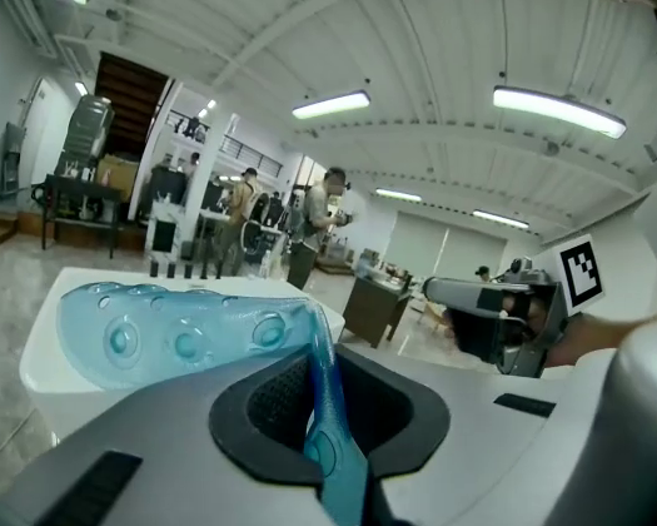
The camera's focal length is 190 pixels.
From this vantage point, how far off is the spot at (364, 157)?
A) 5.71 m
B) 8.55 m
C) 3.81 m
D) 12.81 m
Answer: C) 3.81 m
Is the spot at (418, 303) at less than 10 m from the camera?
A) No
B) Yes
Answer: B) Yes
Do you think the spot at (449, 123) or the spot at (280, 134) is closer to the camera?
A) the spot at (449, 123)
B) the spot at (280, 134)
Answer: A) the spot at (449, 123)
Tell me the distance from the viewpoint to the spot at (377, 112).
A) 1.27 m
B) 2.20 m
Answer: B) 2.20 m
At what distance from the camera does the spot at (412, 173) appear?
A) 7.48 m
B) 1.91 m
C) 14.80 m
D) 3.78 m
Answer: D) 3.78 m
